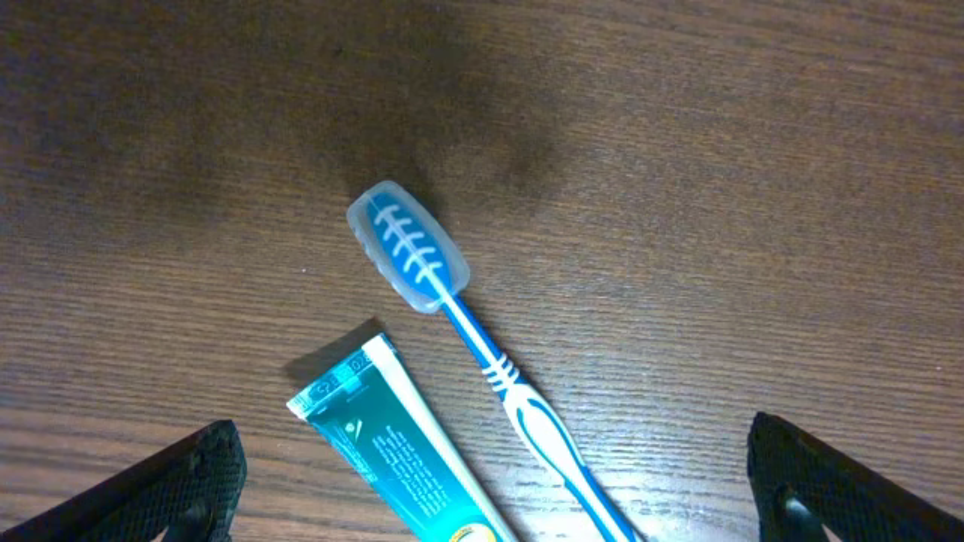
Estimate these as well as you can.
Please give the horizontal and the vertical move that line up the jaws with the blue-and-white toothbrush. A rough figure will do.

18 millimeters left / 23 millimeters up

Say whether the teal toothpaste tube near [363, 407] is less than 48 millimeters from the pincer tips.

no

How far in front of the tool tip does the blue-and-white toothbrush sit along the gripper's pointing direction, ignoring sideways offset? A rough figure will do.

47 millimeters

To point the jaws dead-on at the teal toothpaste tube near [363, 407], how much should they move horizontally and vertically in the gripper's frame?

34 millimeters left / 27 millimeters down

